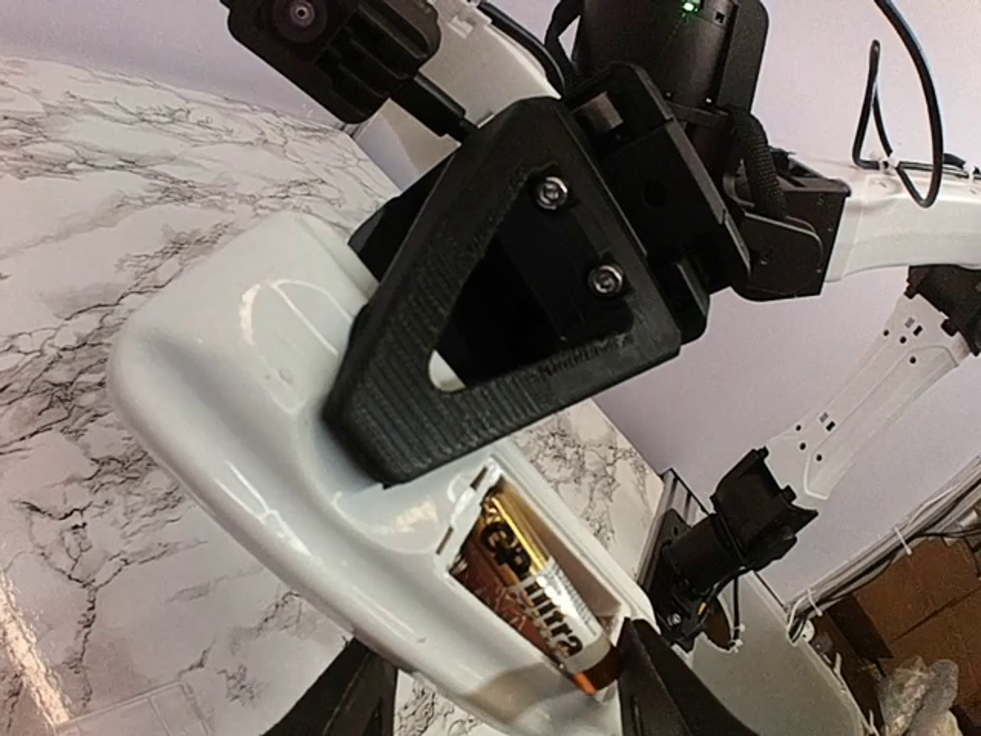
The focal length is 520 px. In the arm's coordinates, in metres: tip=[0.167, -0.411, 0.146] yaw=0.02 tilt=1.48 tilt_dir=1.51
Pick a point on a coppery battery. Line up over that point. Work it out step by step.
Coppery battery: at (546, 612)
Where the gripper would land: (505, 647)
Offset right in the image ≈ -0.003 m
Offset up in the image ≈ 0.000 m
Image right, in the arm's axes = (cos(yaw), sin(yaw)) = (cos(0.02), sin(0.02)) = (1.000, 0.020)
Image up, in the arm's axes = (-sin(yaw), cos(yaw)) = (-0.020, 1.000)
Move = offset right × image right + offset up × image up = -0.003 × (1.000, 0.020) + 0.000 × (-0.020, 1.000) = (-0.003, 0.000) m
New position = tip + move = (0.167, -0.411) + (-0.003, 0.000) = (0.164, -0.411) m
Distance to move = √((-0.003)² + 0.000²) = 0.003 m
Lined up already (within 0.02 m)? 0.003 < 0.02, so yes
